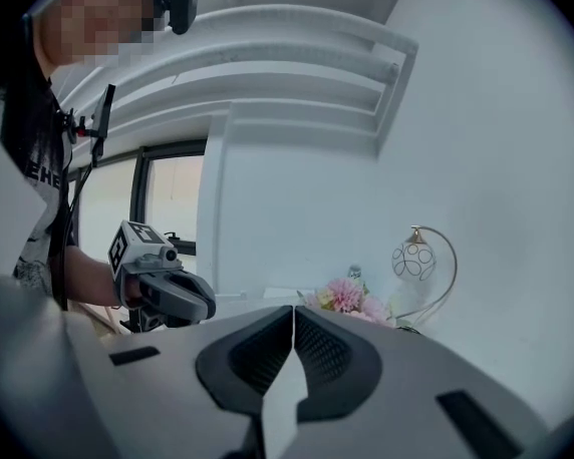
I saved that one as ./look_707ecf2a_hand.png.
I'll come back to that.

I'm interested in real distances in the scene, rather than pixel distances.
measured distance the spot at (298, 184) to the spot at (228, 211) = 43.2 cm.
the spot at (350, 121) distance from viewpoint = 83.2 cm.
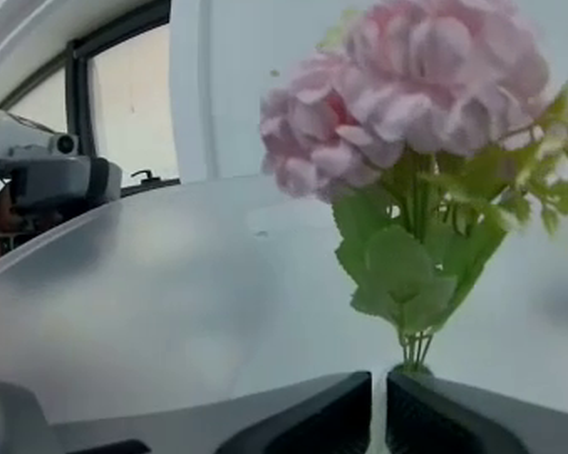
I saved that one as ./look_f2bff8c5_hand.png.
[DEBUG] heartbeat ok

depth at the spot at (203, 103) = 79.3 cm.
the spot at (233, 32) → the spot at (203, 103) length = 23.5 cm.
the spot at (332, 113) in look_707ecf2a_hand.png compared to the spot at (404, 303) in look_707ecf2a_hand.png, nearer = The spot at (404, 303) in look_707ecf2a_hand.png.
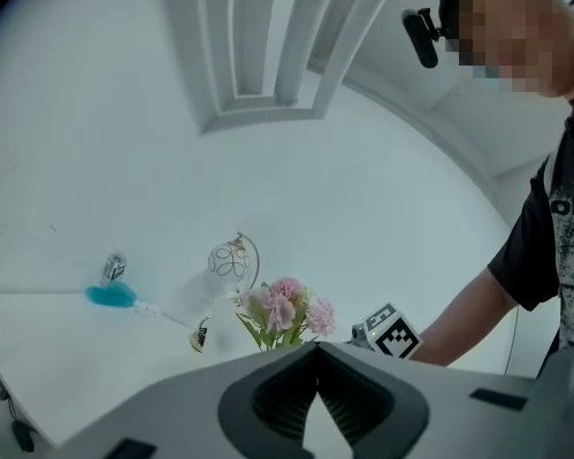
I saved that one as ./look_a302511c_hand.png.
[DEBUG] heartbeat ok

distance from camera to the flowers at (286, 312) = 22.0 cm.
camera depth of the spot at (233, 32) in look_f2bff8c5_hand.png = 72.5 cm.
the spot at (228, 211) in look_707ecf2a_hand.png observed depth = 85.2 cm.
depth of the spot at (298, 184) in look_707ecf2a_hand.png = 84.5 cm.
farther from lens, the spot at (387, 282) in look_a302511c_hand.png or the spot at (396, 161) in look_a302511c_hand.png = The spot at (396, 161) in look_a302511c_hand.png.
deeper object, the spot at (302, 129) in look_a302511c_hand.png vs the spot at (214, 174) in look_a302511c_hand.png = The spot at (302, 129) in look_a302511c_hand.png.
